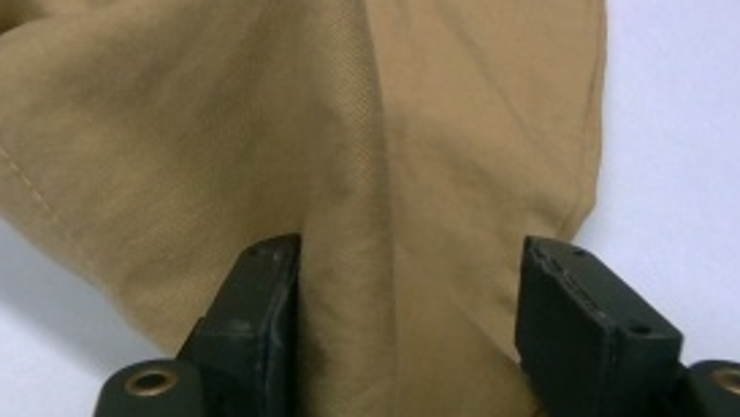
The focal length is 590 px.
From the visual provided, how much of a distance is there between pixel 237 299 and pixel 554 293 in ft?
0.149

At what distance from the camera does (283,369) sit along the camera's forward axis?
0.076m

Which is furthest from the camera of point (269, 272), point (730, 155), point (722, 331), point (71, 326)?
point (730, 155)

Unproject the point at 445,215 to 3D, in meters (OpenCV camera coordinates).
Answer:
(0.016, 0.002, 0.128)

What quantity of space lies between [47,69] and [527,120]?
0.389 ft

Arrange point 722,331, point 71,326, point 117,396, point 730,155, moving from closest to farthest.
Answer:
point 117,396 < point 71,326 < point 722,331 < point 730,155

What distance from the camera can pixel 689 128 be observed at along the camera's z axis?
17.9cm

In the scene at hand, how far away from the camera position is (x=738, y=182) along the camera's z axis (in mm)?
171

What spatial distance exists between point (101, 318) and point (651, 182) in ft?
0.481

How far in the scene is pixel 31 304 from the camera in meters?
0.124

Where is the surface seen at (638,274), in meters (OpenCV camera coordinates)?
(0.069, 0.017, 0.151)

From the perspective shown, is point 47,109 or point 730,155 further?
point 730,155

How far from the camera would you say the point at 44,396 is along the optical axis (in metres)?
0.115

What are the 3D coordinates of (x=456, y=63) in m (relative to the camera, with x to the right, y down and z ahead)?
(0.024, -0.039, 0.165)

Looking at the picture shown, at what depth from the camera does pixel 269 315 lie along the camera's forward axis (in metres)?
0.074

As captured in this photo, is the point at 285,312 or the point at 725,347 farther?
the point at 725,347

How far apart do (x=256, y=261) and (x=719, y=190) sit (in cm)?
14.2

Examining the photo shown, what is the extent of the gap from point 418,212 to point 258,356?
6.5cm

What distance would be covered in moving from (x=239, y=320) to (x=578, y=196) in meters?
0.105

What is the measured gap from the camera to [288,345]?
3.14 inches

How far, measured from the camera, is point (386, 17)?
0.555 feet

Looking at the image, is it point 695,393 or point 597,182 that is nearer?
point 695,393

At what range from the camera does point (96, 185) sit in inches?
3.48
